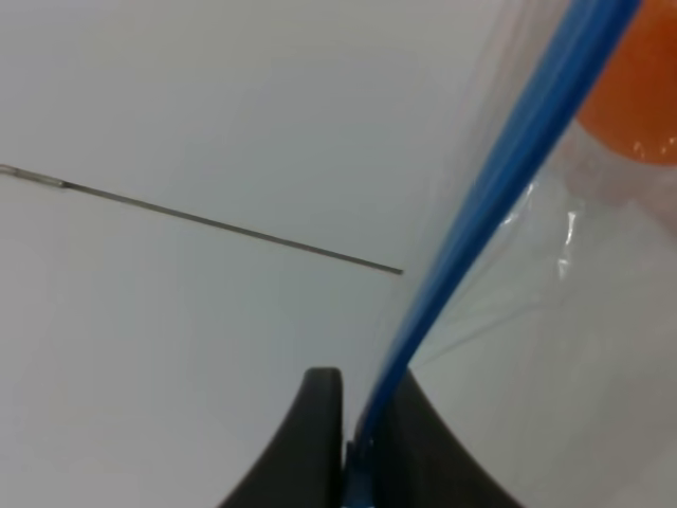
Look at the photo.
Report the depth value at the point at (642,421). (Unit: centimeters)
26.6
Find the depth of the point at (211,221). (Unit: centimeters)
38.8
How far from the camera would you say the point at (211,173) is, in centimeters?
38.6
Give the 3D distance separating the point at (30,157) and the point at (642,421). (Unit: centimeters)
35.6
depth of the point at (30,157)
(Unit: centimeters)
38.6
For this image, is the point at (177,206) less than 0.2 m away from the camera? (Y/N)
N
